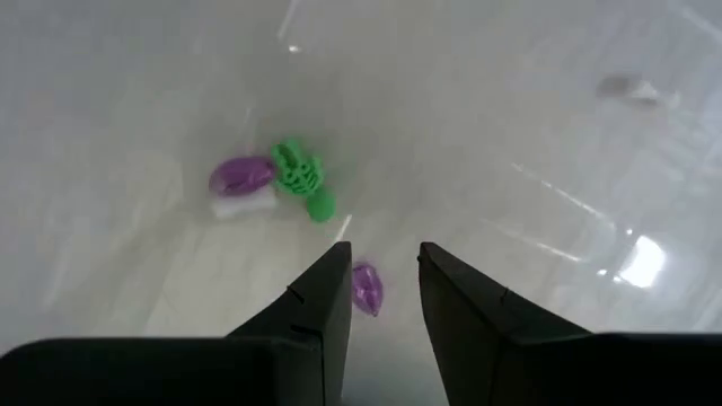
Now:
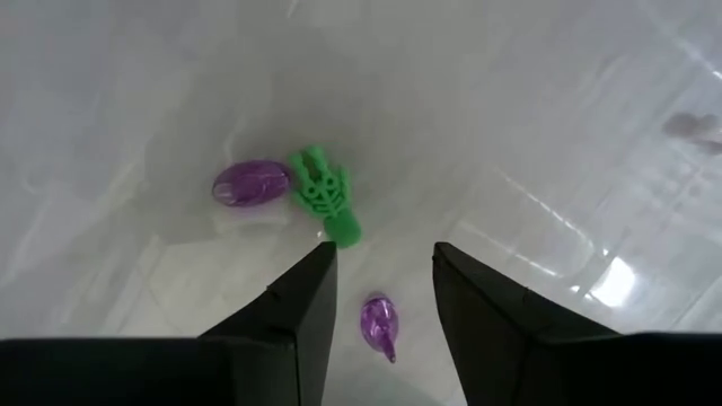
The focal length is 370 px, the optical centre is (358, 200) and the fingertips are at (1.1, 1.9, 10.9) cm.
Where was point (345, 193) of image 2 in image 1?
[318, 174]
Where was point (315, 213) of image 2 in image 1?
[295, 195]
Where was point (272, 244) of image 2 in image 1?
[264, 224]
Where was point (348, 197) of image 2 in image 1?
[320, 178]
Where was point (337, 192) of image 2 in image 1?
[311, 174]
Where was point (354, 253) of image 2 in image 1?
[336, 227]
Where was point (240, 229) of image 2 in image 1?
[236, 214]
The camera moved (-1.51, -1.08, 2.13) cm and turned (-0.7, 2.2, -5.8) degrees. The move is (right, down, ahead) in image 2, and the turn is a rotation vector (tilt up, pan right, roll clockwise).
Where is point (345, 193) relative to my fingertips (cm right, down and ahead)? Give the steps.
Same point in image 1: (318, 174)
Lens distortion: small
Without the rotation = (318, 174) rotated by (0.7, -2.2, 5.8) degrees = (307, 165)
Parallax in x = 307 - 345 = -38 px
Pixels from centre = 307 - 358 = -51 px
Depth = (focal length * move right - pixels from centre * move ahead) / parallax = (370 * (-1.51) - (-51) * 2.13) / (-38) = (-558.7 - (-108.63)) / (-38) = -450.07 / (-38) = 11.8 cm
Right of the camera = (x - centre x) * depth / focal length = (345 - 358) * 11.8 / 370 = -0.4 cm
Down from the camera = (y - centre y) * depth / focal length = (193 - 200) * 11.8 / 370 = -0.2 cm
Offset = (right, down, depth) - fingertips = (-0.4, -0.2, 11.8) - (1.1, 1.9, 10.9) = (-1.5, -2.1, 0.9) cm
Between the fingers? no
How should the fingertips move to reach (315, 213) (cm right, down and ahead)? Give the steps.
Same point in image 1: (295, 195)
Lens distortion: small
Without the rotation = (295, 195) rotated by (0.7, -2.2, 5.8) degrees = (281, 183)
Parallax in x = 281 - 315 = -34 px
Pixels from centre = 281 - 358 = -77 px
Depth = (focal length * move right - pixels from centre * move ahead) / parallax = (370 * (-1.51) - (-77) * 2.13) / (-34) = (-558.7 - (-164.01)) / (-34) = -394.69 / (-34) = 11.6 cm
Right of the camera = (x - centre x) * depth / focal length = (315 - 358) * 11.6 / 370 = -1.3 cm
Down from the camera = (y - centre y) * depth / focal length = (213 - 200) * 11.6 / 370 = 0.4 cm
Offset = (right, down, depth) - fingertips = (-1.3, 0.4, 11.6) - (1.1, 1.9, 10.9) = (-2.4, -1.5, 0.7) cm
Between the fingers? maybe
